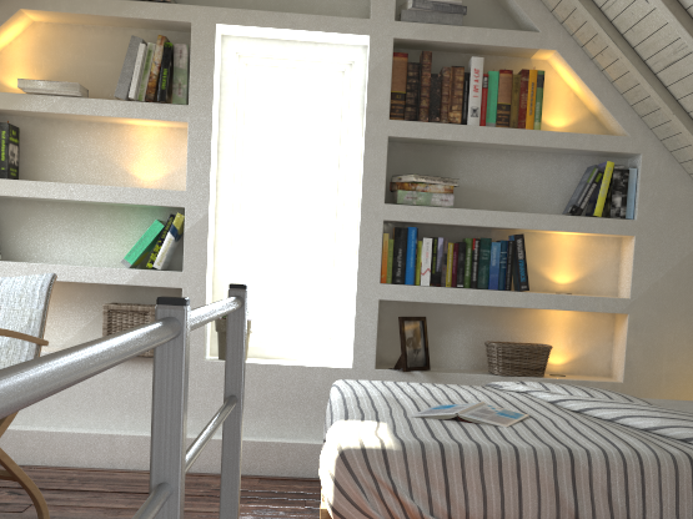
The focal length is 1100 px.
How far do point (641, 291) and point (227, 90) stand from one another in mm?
1896

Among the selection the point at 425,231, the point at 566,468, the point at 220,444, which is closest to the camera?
the point at 566,468

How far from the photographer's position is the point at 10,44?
4680 mm

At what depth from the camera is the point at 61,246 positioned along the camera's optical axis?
4.68m

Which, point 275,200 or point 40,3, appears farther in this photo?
point 275,200

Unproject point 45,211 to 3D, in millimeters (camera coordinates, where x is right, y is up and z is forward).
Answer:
(-1236, 188, 4680)

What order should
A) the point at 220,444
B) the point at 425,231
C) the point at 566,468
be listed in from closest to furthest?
the point at 566,468 → the point at 220,444 → the point at 425,231

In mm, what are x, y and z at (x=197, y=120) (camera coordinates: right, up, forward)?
(-581, 539, 4485)

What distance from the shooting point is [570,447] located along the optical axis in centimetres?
267

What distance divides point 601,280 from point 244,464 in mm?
1710

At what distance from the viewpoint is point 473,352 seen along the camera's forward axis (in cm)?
469

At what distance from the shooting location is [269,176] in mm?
4847

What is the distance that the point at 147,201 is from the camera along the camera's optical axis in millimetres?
4482

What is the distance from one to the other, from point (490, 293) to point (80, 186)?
1.68 metres

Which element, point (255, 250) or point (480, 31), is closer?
point (480, 31)

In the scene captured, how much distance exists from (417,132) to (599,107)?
77cm

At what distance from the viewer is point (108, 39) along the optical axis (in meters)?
4.68

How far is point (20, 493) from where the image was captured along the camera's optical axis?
12.8 ft

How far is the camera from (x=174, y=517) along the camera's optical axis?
1.14m

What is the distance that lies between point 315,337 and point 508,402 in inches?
60.4

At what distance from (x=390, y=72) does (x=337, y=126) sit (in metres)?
0.41

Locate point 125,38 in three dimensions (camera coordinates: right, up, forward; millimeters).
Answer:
(-892, 887, 4686)

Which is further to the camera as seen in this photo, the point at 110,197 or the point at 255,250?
the point at 255,250
